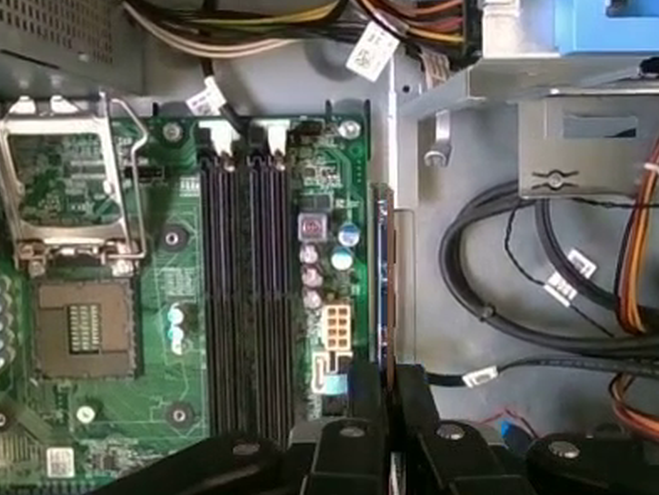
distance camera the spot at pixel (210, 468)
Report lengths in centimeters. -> 10.5 centimeters
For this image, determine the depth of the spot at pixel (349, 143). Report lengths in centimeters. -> 26.9 centimeters
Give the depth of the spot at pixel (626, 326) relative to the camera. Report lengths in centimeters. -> 25.1 centimeters
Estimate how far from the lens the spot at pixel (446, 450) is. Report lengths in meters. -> 0.113 meters
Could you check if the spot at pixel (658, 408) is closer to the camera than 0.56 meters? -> Yes
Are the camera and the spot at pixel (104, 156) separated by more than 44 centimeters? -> No
